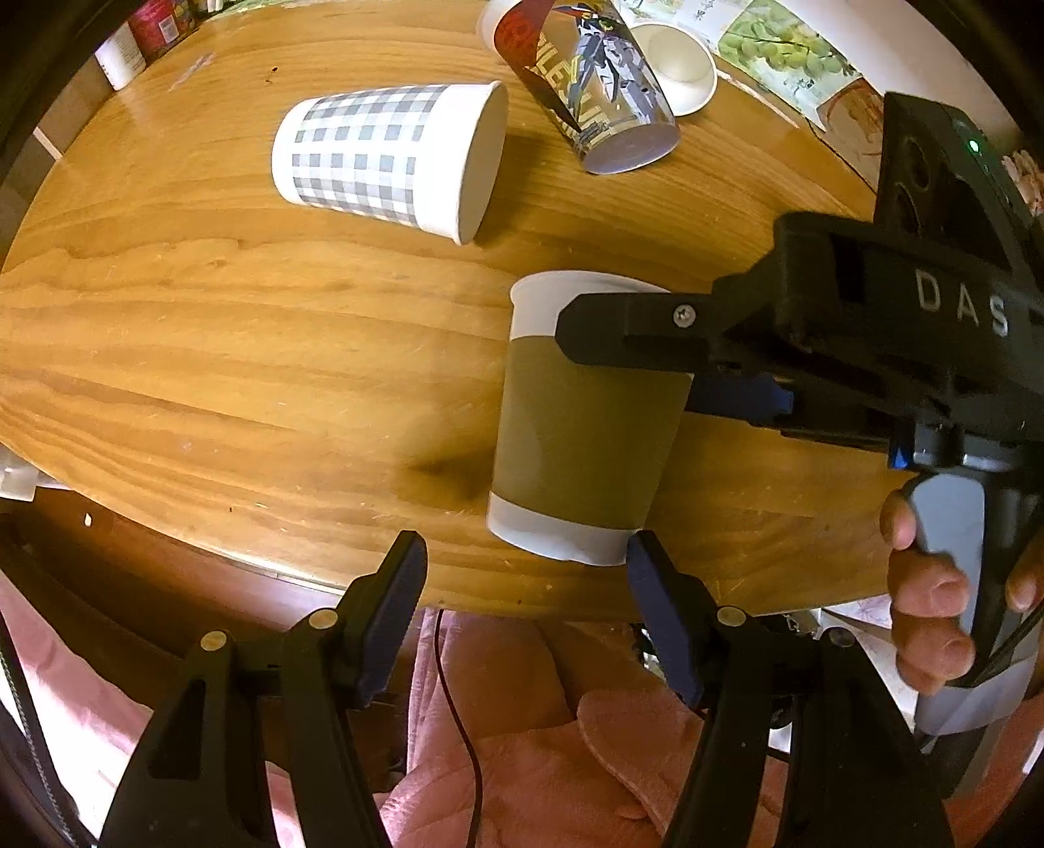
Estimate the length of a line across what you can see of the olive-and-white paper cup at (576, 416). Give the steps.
True size ≈ 5.5 cm
Edge pixels: (500, 409), (677, 427)
Apparent size = sqrt((677 - 500)^2 + (427 - 409)^2) = 178 px
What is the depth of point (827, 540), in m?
0.201
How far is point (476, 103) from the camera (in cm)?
9.4
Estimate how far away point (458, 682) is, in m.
0.333
